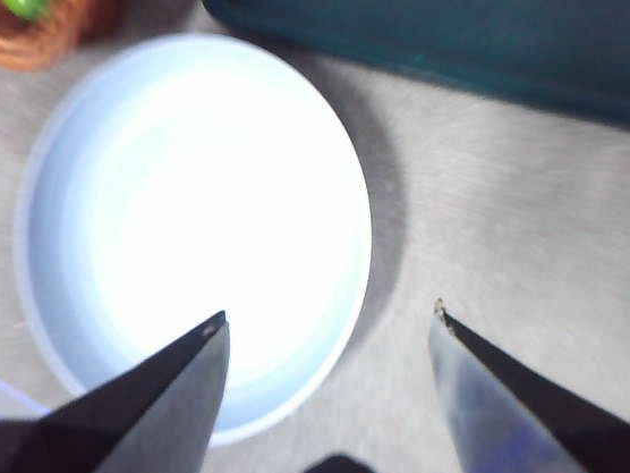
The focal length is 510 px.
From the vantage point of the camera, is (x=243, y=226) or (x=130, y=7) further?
(x=130, y=7)

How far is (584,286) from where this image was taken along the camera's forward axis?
0.221 meters

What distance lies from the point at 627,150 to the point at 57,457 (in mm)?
234

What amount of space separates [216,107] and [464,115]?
13.2 centimetres

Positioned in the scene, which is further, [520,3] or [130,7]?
[130,7]

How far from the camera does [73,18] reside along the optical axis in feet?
0.825

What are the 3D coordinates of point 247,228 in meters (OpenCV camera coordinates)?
(-0.036, -0.004, 0.273)

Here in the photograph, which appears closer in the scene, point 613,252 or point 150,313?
point 613,252

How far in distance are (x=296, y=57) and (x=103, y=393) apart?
215mm

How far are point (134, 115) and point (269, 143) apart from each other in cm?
8.4

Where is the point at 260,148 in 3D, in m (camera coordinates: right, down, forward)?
(-0.029, -0.047, 0.271)

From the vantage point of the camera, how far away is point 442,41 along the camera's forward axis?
0.238 m

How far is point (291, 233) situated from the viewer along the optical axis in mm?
264

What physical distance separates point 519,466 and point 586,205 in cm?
16.7

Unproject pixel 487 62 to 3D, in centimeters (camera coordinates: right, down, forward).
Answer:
(7.9, -8.0, 23.2)

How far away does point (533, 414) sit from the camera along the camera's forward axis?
8.2cm

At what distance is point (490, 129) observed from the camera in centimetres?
23.4

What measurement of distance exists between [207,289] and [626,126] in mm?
215

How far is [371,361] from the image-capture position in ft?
0.824

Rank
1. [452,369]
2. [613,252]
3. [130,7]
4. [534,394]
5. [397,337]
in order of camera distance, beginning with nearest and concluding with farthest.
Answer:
[534,394] → [452,369] → [613,252] → [397,337] → [130,7]

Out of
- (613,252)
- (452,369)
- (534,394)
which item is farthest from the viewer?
(613,252)

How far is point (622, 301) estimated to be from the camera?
21.6cm

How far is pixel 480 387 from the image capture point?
9.9cm
